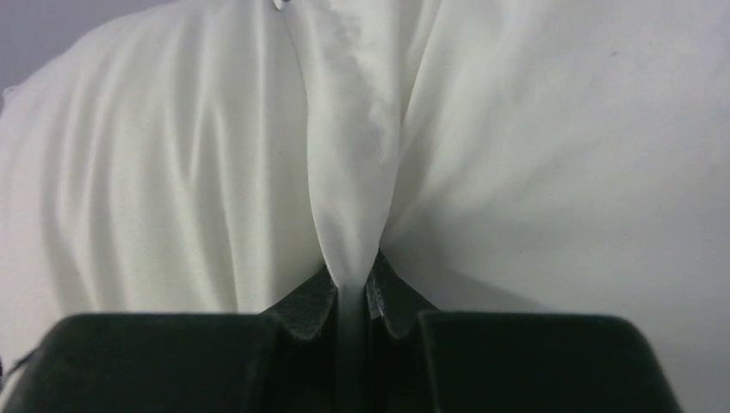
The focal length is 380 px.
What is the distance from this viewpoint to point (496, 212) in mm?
130

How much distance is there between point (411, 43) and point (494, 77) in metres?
0.03

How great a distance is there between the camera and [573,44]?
0.417 feet

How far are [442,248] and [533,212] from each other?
34mm

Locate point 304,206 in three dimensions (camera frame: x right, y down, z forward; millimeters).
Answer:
(-21, 0, 131)

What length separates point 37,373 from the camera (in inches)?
1.10

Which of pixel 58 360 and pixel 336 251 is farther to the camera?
pixel 336 251

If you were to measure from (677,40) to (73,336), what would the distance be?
17.4cm

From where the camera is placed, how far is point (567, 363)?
0.03 metres

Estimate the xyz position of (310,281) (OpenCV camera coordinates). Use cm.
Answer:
(-1.4, 2.0, 10.0)

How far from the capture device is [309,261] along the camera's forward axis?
0.13 m

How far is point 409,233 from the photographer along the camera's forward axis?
0.458 ft

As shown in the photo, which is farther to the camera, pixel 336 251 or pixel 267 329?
pixel 336 251

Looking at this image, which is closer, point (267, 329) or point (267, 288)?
point (267, 329)

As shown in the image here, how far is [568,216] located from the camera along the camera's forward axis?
0.12m

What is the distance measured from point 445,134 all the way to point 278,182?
63 mm

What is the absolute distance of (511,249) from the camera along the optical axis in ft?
0.43
